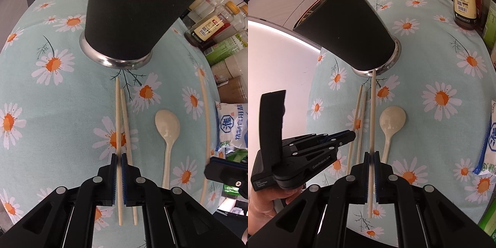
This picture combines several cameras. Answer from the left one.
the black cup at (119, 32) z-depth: 3.8in
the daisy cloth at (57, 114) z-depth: 4.7in
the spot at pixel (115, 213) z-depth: 4.9in
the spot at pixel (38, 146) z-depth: 4.3in
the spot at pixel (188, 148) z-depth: 6.7in
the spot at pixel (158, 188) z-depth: 2.7in
